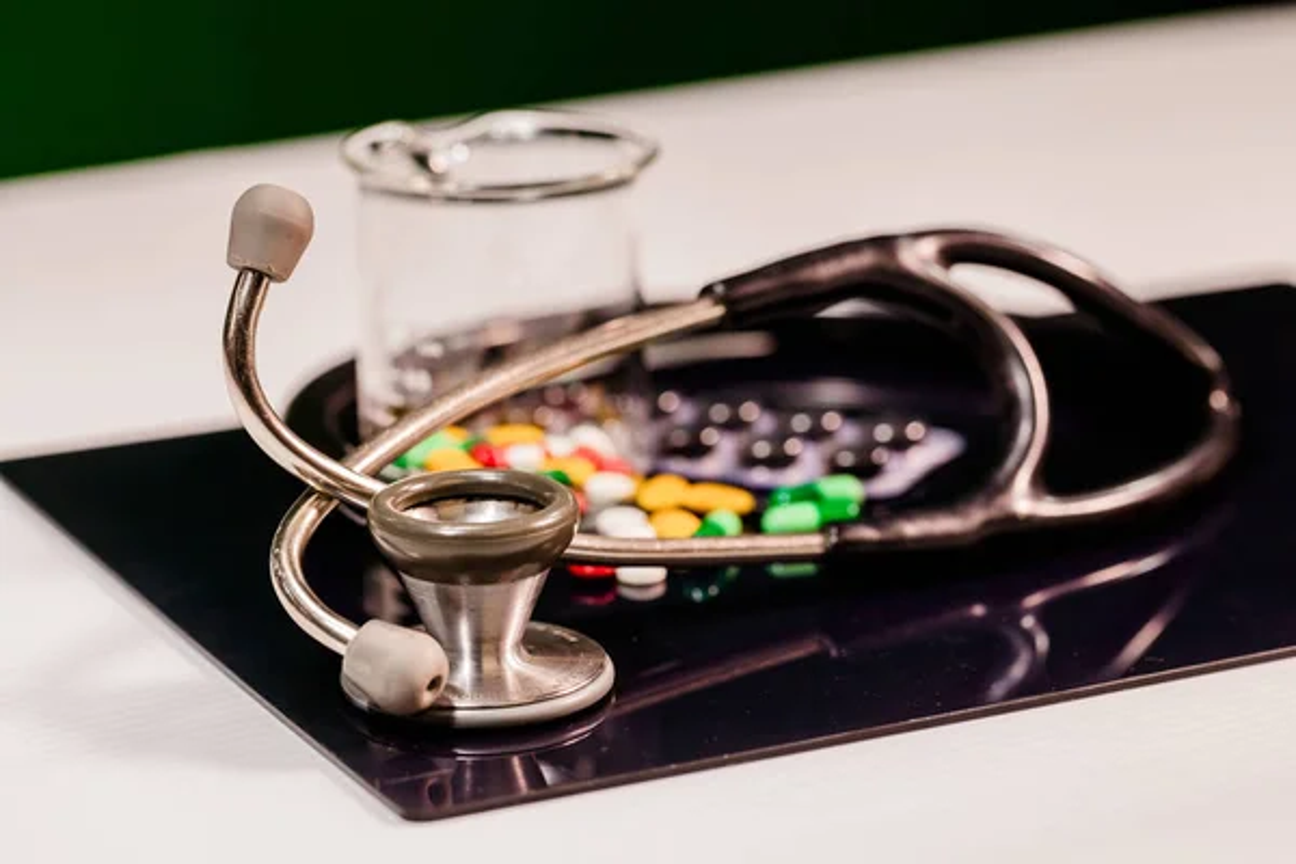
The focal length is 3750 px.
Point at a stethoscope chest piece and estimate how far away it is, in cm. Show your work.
Location: (474, 605)
Edges: (467, 471), (480, 726)
Apparent span = √((480 − 467)² + (726 − 471)²) = 255 px
True span ≈ 4.5 cm
Depth = focal length × true span ÷ apparent span = 3750 × 4.5 ÷ 255 = 66.2 cm
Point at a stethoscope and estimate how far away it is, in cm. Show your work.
Location: (536, 515)
Edges: (277, 541), (1210, 351)
Apparent span = √((1210 − 277)² + (541 − 351)²) = 952 px
True span ≈ 17.8 cm
Depth = focal length × true span ÷ apparent span = 3750 × 17.8 ÷ 952 = 70.1 cm
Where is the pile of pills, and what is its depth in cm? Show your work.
Location: (638, 493)
Edges: (409, 450), (858, 515)
Apparent span = √((858 − 409)² + (515 − 450)²) = 454 px
True span ≈ 9.7 cm
Depth = focal length × true span ÷ apparent span = 3750 × 9.7 ÷ 454 = 80.1 cm
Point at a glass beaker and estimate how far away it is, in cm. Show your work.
Location: (495, 258)
Edges: (366, 435), (582, 115)
Apparent span = √((582 − 366)² + (435 − 115)²) = 386 px
True span ≈ 8.7 cm
Depth = focal length × true span ÷ apparent span = 3750 × 8.7 ÷ 386 = 84.5 cm
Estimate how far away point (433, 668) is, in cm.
66.0
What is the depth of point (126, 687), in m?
0.701
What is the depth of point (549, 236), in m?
0.835
